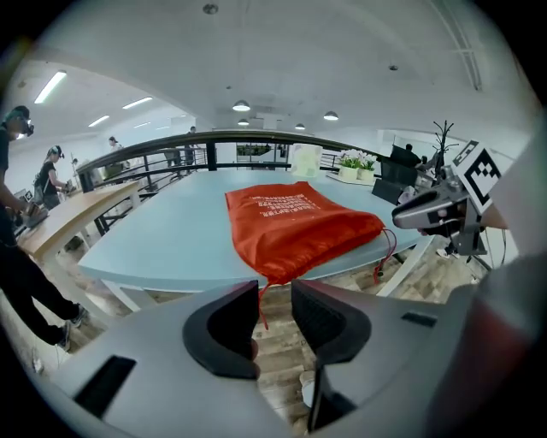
Input: How far is the spot at pixel (x=323, y=261) from where the picture was taken?
[A] 16.7 cm
[B] 35.3 cm
Output: A
Input: the depth at the spot at pixel (x=344, y=233)?
[A] 18.9 cm
[B] 9.0 cm
Output: A
Input: What's the camera's distance to the spot at pixel (x=361, y=109)?
[A] 141.6 cm
[B] 585.0 cm
[C] 287.8 cm
Output: C
Input: What's the range from the camera to the spot at pixel (x=355, y=207)?
[A] 36.3 cm
[B] 13.1 cm
[C] 21.8 cm
Output: A
Input: How far from the camera would you say the spot at pixel (x=295, y=193) is?
[A] 18.5 cm
[B] 75.3 cm
[C] 9.1 cm
[D] 37.3 cm
Output: D
